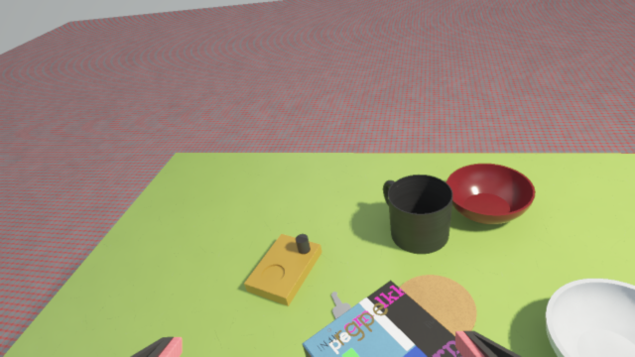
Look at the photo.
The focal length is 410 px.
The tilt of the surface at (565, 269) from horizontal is 0 deg.
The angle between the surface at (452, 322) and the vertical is 90 deg.
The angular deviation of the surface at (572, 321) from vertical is 54 deg.
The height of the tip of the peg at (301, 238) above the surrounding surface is 21mm.
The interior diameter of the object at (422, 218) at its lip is 78mm.
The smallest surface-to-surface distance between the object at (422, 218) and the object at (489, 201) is 9mm.
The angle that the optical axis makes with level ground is 37 deg.
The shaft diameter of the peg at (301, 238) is 17mm.
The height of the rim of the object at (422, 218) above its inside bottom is 67mm.
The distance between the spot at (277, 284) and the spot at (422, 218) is 194mm.
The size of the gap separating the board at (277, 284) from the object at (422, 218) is 97mm.
